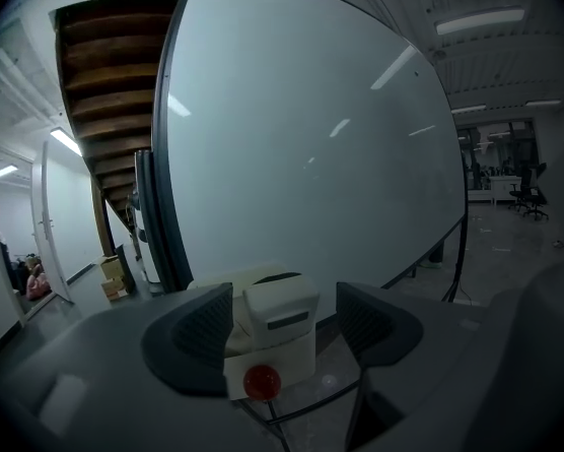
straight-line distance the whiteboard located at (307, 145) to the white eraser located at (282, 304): 21 centimetres
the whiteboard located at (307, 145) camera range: 21 centimetres
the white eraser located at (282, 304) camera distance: 10 centimetres
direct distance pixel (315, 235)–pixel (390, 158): 24 centimetres
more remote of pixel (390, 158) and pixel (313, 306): Pixel (390, 158)
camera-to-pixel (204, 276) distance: 19 centimetres
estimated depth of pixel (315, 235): 23 centimetres
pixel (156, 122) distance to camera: 14 centimetres
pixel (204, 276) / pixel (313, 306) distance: 15 centimetres
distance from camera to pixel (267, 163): 19 centimetres
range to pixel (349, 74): 21 centimetres
